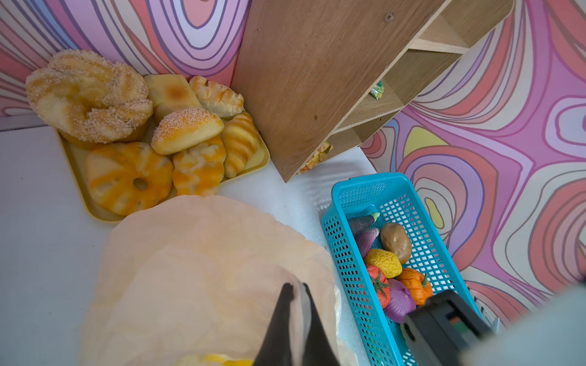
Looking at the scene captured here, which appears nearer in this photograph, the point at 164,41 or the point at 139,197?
the point at 139,197

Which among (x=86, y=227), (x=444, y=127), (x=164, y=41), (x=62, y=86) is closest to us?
(x=62, y=86)

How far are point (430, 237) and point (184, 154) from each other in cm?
53.7

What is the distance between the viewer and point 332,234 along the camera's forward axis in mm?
408

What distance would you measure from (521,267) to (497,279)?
0.068m

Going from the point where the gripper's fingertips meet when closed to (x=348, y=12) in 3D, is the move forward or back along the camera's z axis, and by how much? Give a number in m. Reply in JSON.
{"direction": "forward", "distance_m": 0.160}

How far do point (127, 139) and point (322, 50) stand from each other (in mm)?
319

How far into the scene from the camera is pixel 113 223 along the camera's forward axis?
28.3 centimetres

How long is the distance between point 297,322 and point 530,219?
666 millimetres

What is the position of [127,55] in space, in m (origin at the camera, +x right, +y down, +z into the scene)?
(-0.274, -0.190, 0.333)

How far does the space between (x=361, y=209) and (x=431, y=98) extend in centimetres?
32.9

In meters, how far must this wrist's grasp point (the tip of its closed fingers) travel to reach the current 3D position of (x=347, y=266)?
0.324

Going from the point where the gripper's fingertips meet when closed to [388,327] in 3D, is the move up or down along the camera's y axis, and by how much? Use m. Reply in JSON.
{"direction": "down", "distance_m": 0.155}

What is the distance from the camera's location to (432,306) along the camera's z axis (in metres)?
0.096

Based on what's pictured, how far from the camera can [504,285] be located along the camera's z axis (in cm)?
54.3

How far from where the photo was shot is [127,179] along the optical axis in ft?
0.963

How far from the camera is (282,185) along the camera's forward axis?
0.456m

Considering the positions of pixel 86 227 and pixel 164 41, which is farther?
pixel 164 41

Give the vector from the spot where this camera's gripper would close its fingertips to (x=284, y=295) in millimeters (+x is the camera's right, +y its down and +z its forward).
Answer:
(-3, -7, -11)

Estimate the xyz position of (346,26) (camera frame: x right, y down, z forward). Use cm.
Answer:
(6.6, -18.4, 26.2)

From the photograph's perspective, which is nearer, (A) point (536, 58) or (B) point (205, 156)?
(B) point (205, 156)

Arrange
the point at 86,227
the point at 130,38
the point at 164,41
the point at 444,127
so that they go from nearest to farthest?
1. the point at 86,227
2. the point at 130,38
3. the point at 164,41
4. the point at 444,127

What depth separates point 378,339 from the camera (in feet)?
1.106

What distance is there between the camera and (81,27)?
0.278 m

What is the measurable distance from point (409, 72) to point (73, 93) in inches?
24.66

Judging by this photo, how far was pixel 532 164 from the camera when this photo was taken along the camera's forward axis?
439mm

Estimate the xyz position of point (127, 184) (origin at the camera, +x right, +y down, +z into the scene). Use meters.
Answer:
(-0.240, 0.006, 0.291)
